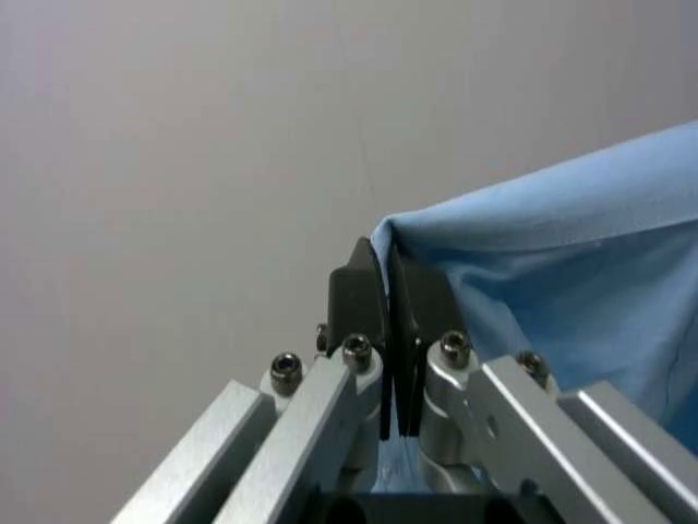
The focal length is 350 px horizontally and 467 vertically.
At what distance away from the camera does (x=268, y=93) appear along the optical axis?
0.65m

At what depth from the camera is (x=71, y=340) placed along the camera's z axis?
61.9 cm

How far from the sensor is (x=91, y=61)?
64.4cm

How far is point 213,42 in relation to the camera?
2.140 feet

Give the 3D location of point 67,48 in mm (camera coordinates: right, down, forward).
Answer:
(-511, -296, 644)

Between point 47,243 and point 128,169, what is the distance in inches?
6.72

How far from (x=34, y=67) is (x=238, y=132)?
38.0 centimetres

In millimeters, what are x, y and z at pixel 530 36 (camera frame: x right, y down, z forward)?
(337, -312, 643)

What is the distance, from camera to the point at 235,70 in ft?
2.13

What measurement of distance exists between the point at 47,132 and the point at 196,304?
1.178 feet

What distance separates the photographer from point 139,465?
0.61 meters

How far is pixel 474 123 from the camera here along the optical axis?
0.65 meters

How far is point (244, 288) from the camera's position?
2.059 ft

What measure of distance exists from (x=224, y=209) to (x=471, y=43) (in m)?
0.51

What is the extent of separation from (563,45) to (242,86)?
1.898 ft

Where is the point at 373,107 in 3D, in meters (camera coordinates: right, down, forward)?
(0.050, -0.216, 0.653)

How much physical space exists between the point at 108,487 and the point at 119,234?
33.0 centimetres

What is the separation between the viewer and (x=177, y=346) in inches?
24.56
